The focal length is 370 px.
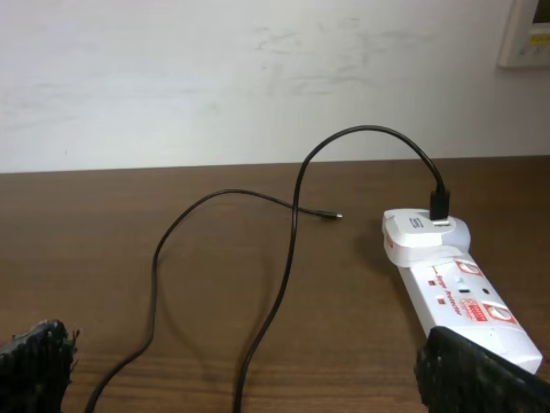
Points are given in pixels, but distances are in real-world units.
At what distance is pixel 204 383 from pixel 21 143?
55.6cm

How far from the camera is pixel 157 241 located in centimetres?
43.6

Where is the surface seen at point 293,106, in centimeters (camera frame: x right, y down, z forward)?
(2.8, -15.6, 58.3)

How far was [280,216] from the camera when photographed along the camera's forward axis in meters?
0.481

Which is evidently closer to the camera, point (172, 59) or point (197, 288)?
point (197, 288)

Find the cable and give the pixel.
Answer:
[283,285]

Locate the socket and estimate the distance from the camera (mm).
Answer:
[465,299], 311 mm

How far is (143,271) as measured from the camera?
389mm

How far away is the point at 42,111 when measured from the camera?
576 millimetres

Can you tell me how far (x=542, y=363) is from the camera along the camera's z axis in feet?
0.949

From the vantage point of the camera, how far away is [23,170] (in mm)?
626

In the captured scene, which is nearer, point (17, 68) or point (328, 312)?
point (328, 312)

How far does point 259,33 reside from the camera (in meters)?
0.529

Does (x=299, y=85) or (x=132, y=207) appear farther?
(x=299, y=85)

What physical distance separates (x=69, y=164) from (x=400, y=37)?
56.8cm

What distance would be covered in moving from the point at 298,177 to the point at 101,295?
312mm

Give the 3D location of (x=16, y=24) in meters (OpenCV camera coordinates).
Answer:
(-0.377, -0.266, 0.512)

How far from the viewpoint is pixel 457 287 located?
12.71 inches

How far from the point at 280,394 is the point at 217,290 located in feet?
0.403
